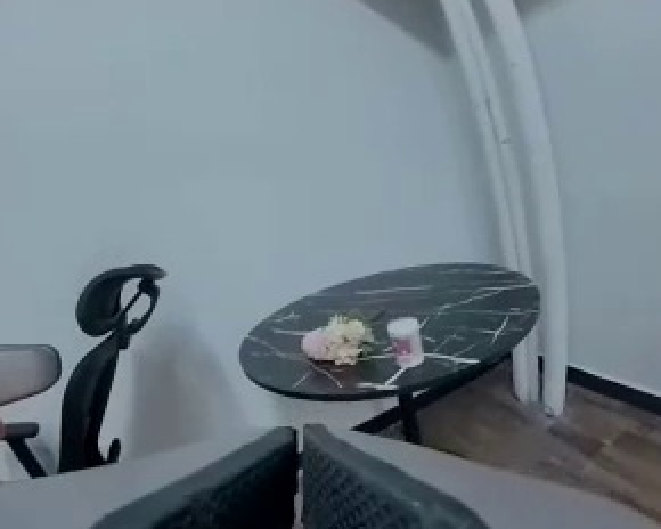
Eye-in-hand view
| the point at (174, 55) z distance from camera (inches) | 41 |
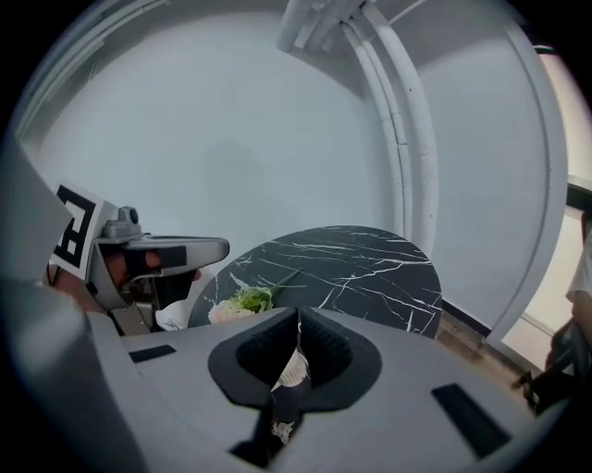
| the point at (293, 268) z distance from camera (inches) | 20 |
